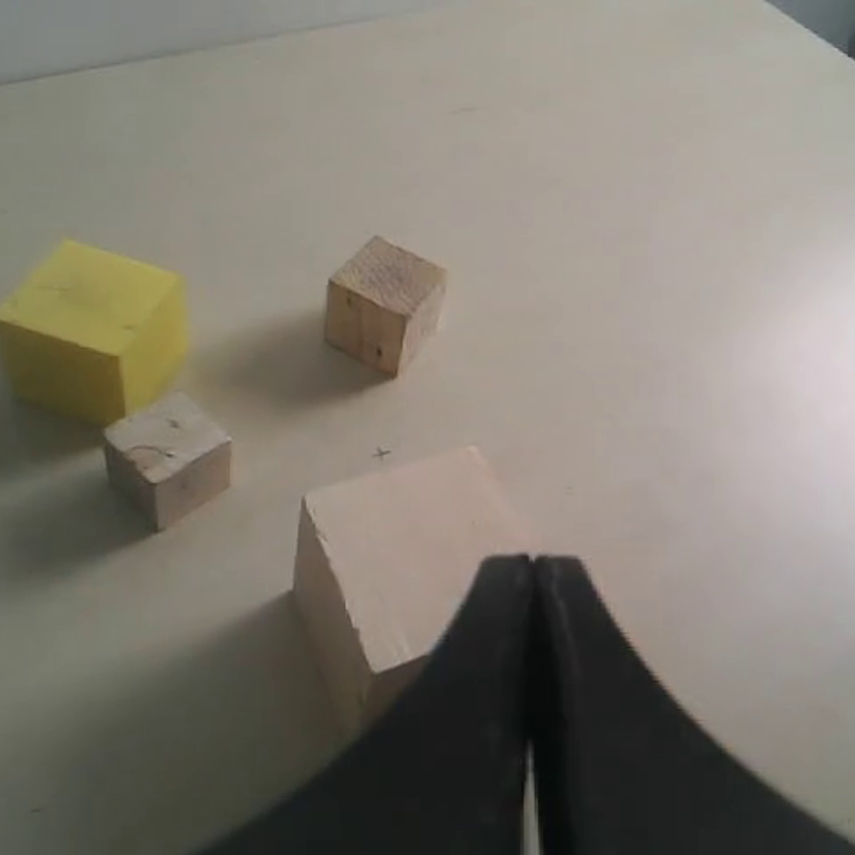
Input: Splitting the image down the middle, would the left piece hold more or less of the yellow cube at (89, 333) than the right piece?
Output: More
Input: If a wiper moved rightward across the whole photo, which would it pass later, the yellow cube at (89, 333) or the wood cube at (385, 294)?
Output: The wood cube
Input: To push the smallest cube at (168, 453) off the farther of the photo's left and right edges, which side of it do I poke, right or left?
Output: Left
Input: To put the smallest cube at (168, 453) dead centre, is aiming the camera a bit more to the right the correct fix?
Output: No
